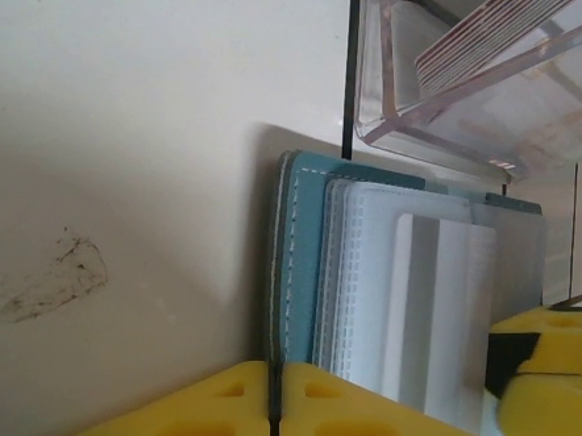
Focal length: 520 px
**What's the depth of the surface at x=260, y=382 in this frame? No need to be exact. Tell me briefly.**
82 millimeters or so.

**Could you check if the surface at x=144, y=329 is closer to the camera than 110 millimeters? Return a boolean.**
True

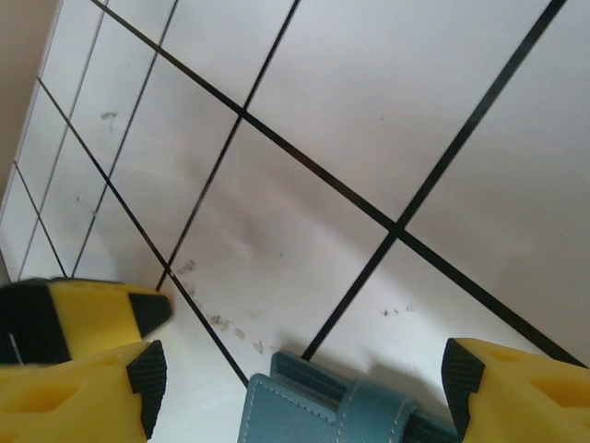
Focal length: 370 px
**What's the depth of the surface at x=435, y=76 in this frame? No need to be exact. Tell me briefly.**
123 millimeters or so.

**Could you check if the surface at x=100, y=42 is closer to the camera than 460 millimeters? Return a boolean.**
True

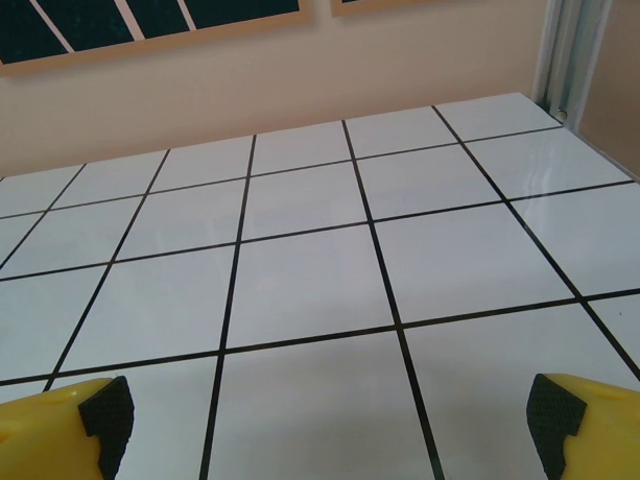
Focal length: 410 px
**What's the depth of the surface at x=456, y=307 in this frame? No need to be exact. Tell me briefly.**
234 millimeters or so.

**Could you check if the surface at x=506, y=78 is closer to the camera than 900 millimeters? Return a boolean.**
True

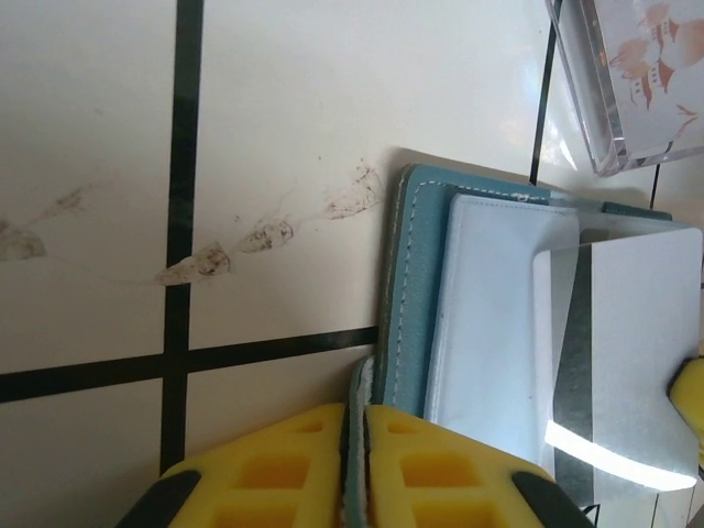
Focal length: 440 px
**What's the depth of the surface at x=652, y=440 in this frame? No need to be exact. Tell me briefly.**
140 millimeters or so.

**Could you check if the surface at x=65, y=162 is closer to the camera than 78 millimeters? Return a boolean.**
True

